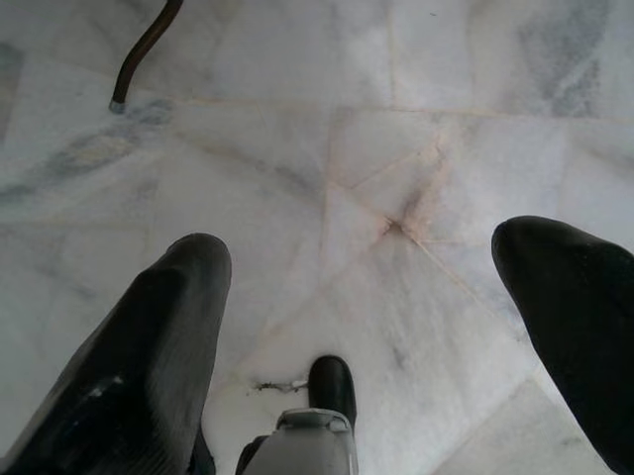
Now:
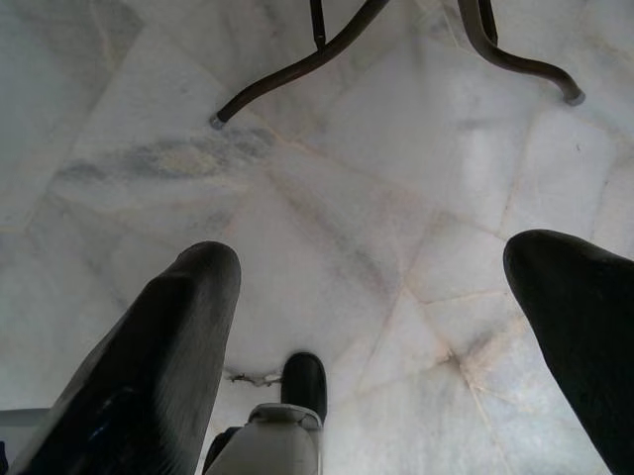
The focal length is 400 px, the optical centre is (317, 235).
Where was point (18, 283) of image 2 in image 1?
out of view
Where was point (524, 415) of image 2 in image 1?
[473, 249]
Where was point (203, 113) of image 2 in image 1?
[102, 105]
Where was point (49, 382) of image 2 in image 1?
[41, 388]
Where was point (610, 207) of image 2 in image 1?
[481, 51]
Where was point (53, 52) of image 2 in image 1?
out of view
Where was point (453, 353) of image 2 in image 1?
[392, 221]
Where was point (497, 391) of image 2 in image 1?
[442, 238]
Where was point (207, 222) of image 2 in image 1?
[137, 194]
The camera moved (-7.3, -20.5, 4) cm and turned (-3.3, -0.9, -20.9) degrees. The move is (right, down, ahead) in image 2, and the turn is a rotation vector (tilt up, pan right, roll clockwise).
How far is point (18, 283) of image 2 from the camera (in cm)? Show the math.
In image 1: out of view, so can't triangulate
Estimated depth ≈ 68.4 cm
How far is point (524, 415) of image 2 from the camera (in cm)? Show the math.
In image 1: (473, 249)
Lens distortion: small
Corrected for the turn = (473, 249) rotated by (3.3, 0.9, 20.9) degrees = (468, 282)
Parallax in y = 282 - 415 = -133 px
Pixels from centre = 282 - 235 = 47 px
Depth = (focal length * move down - pixels from centre * move ahead) / parallax = (400 * (-20.5) - 47 * 4) / (-133) = (-8200 - 188) / (-133) = -8388 / (-133) = 63.1 cm
